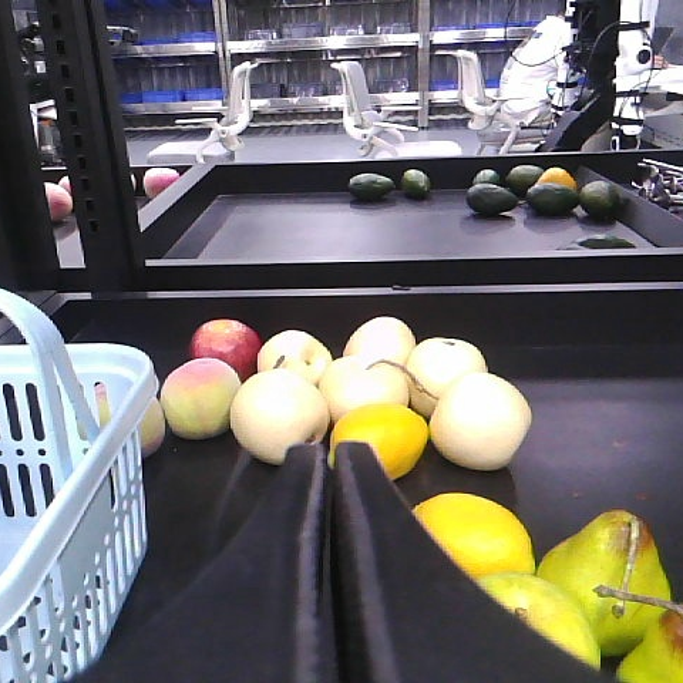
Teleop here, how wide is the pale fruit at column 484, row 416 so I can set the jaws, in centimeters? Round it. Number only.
7
